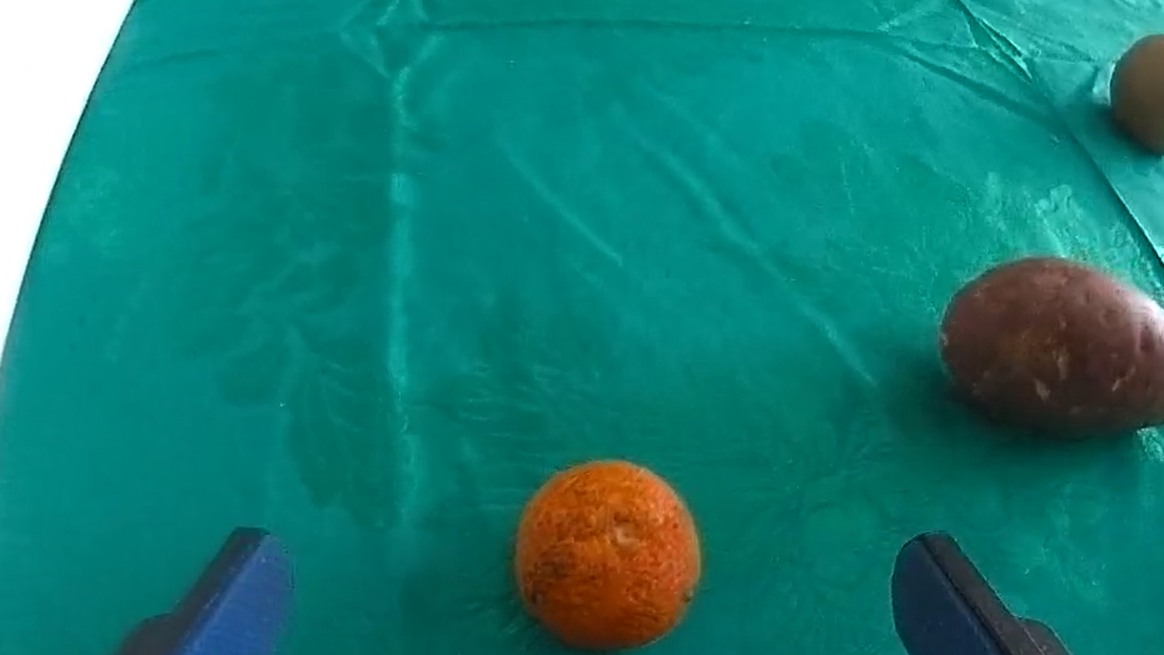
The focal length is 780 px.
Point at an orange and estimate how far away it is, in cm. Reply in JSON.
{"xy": [603, 541], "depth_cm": 11.9}
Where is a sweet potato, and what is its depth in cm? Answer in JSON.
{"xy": [1049, 343], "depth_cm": 14.3}
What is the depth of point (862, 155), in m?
0.222
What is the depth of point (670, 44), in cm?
24.9
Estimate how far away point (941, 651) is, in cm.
9.3
